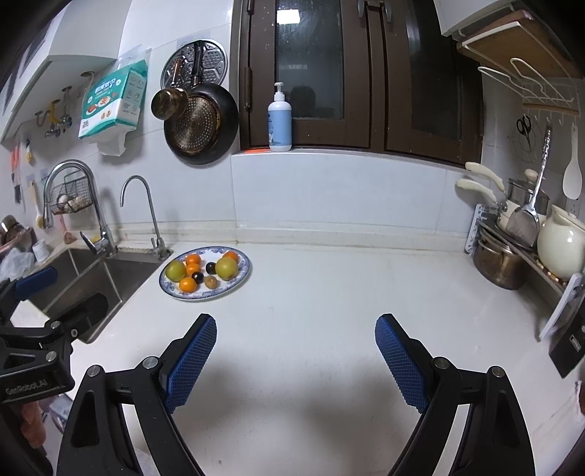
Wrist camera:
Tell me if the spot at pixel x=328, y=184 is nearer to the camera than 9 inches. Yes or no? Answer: No
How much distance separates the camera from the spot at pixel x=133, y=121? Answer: About 17.5 inches
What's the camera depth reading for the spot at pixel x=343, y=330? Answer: About 13.9 inches
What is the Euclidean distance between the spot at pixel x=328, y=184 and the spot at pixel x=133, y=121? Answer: About 23.6 inches
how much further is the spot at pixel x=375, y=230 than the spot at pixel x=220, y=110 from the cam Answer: About 6.1 inches
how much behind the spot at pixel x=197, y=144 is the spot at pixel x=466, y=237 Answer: About 3.3 inches
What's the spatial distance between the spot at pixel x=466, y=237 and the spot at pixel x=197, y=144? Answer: About 32.6 inches
